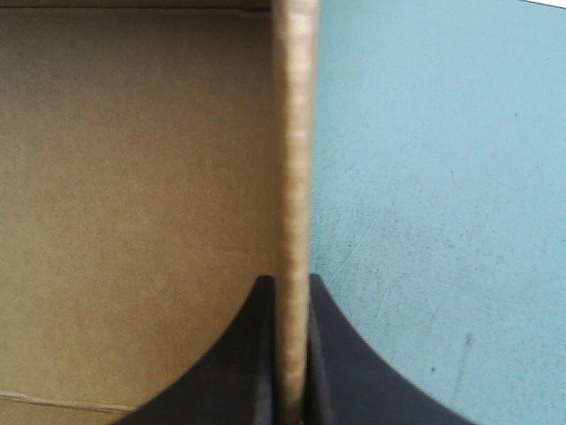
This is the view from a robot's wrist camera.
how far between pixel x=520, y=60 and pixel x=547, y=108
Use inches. about 2.3in
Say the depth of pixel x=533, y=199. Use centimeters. about 39.5cm
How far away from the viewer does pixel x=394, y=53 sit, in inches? about 18.0in
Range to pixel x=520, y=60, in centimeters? about 44.6cm
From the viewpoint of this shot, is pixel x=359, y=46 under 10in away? no
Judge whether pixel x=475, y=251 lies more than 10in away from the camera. yes
